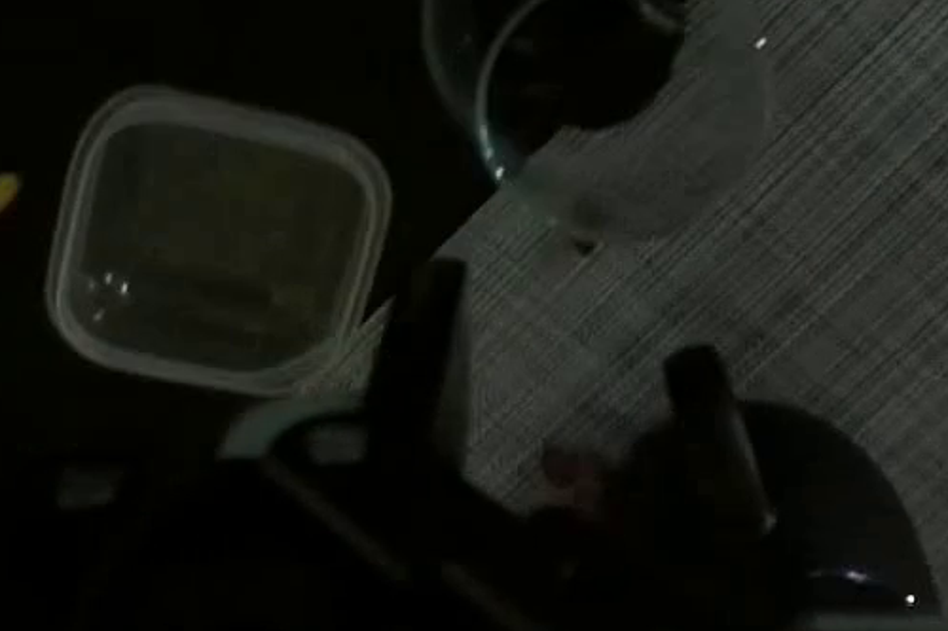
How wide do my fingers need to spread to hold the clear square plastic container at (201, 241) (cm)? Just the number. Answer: 9.4
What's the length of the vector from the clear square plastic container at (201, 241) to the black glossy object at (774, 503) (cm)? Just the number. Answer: 19.1
